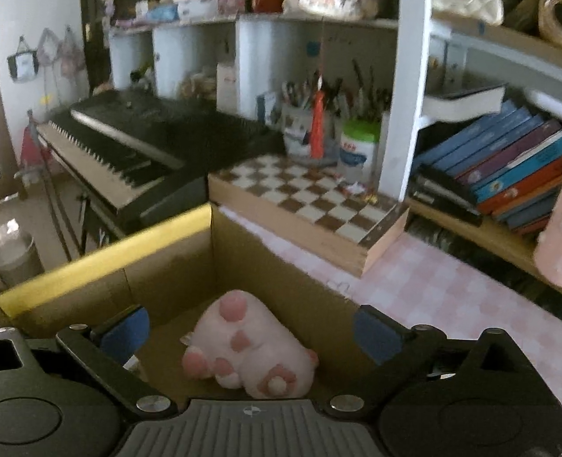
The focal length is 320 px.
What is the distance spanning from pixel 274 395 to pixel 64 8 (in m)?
2.613

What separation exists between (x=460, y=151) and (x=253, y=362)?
44.8cm

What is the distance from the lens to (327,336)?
9.34 inches

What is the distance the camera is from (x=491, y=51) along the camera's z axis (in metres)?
0.394

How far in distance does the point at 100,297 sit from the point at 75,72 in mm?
2388

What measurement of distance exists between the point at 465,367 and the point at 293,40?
868mm

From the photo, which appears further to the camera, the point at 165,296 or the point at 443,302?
the point at 443,302

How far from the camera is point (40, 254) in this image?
1440 mm

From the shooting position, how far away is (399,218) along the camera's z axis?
44.6 cm

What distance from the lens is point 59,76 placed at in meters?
1.772

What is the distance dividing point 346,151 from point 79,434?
60.8cm

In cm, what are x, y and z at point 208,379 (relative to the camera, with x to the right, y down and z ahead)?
(-6.4, 13.9, 27.4)

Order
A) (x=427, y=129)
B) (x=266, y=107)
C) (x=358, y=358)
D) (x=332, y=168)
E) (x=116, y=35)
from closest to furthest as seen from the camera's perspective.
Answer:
(x=358, y=358) < (x=427, y=129) < (x=332, y=168) < (x=266, y=107) < (x=116, y=35)

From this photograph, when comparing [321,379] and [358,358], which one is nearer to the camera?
[358,358]

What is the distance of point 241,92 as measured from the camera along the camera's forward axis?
722 mm

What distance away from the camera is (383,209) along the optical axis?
45.6 centimetres

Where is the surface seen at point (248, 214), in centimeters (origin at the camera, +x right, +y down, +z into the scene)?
(-4.9, -2.1, 49.1)

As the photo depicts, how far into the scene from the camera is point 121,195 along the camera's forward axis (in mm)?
523

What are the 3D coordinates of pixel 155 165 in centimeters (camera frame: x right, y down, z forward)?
(-24.4, -12.5, 60.6)

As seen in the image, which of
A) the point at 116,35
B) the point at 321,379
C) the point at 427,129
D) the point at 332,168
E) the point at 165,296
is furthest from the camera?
the point at 116,35

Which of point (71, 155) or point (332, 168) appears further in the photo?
point (71, 155)

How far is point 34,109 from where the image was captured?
1742 millimetres

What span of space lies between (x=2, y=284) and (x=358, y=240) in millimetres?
1377
